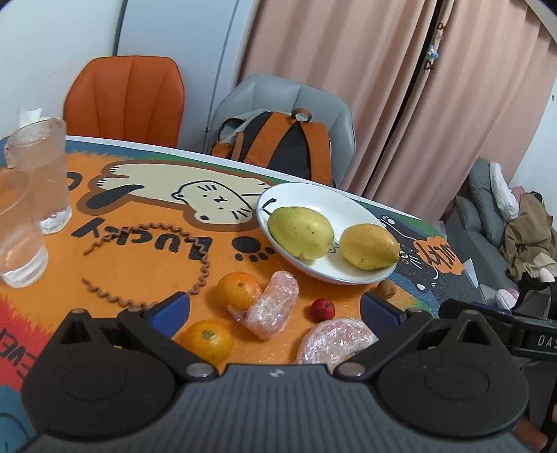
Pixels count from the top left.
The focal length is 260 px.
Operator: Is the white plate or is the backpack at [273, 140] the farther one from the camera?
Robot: backpack
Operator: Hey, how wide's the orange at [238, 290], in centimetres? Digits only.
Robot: 3.8
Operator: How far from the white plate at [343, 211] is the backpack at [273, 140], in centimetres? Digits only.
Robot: 39.5
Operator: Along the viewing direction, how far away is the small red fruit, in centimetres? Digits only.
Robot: 25.5
